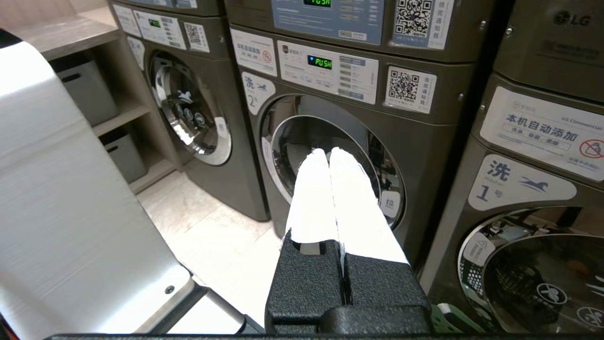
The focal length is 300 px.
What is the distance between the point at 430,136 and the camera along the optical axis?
0.678m

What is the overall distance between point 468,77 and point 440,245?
0.474 metres

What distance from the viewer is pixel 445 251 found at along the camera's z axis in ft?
2.727

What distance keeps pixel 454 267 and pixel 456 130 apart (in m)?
0.401

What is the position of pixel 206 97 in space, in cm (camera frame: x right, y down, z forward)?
(-38.0, -28.7, 118.7)

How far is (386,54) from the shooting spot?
0.619 meters

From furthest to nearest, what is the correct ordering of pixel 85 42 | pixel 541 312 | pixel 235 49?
pixel 85 42
pixel 235 49
pixel 541 312

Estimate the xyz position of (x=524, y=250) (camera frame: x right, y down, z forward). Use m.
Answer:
(0.479, 0.173, 0.653)

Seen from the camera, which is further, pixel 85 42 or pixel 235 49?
pixel 85 42

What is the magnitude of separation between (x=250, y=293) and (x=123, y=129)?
45.65 inches

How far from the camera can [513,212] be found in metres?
0.619

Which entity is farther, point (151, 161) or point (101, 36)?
point (151, 161)

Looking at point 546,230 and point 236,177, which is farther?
point 236,177

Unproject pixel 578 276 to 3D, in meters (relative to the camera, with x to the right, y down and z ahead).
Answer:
(0.558, 0.215, 0.612)

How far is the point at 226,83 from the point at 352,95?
0.543 m

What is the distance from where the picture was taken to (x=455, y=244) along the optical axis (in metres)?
0.785

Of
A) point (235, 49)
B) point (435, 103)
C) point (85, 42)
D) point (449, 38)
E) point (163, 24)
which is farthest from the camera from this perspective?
point (85, 42)

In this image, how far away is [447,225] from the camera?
0.783m

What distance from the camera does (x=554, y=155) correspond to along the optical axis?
0.509 m

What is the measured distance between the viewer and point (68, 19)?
1.560 metres

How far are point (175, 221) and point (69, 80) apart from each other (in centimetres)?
84.0

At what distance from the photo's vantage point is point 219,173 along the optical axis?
1.506 meters

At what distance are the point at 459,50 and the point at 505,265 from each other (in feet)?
1.660
